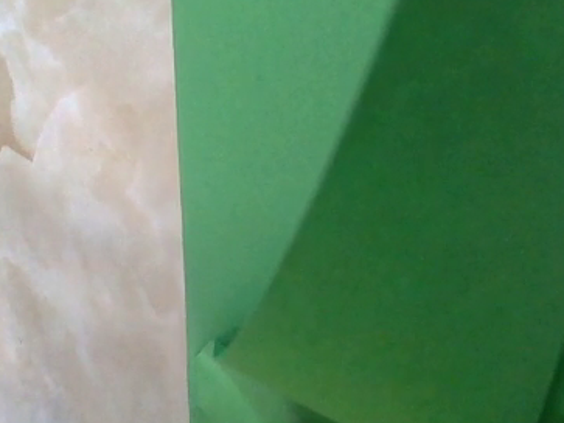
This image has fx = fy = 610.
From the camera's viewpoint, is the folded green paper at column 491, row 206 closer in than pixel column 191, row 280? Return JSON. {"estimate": true}
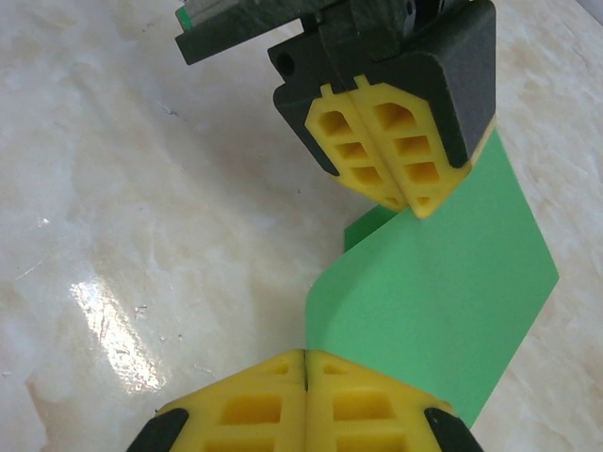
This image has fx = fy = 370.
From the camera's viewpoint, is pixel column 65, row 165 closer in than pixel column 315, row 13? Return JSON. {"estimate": false}
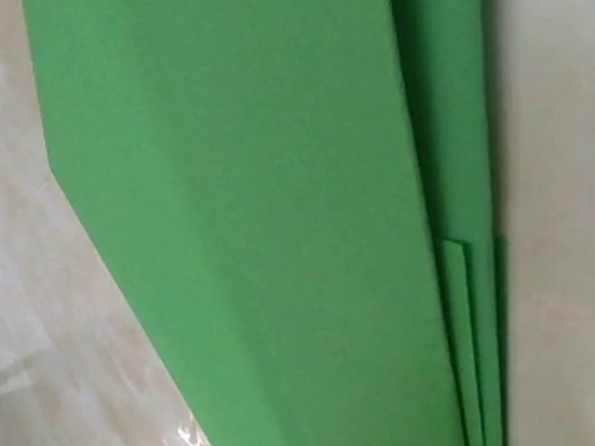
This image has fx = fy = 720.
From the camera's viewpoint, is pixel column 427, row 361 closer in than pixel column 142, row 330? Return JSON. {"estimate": true}
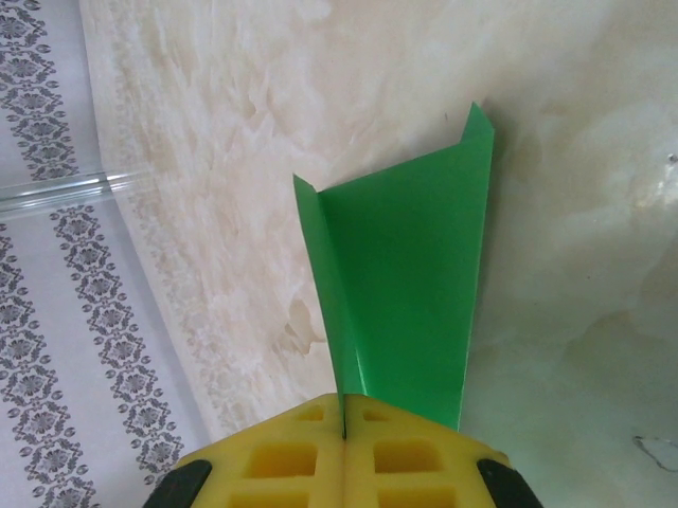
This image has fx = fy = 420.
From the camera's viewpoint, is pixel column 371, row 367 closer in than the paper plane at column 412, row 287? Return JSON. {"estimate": false}
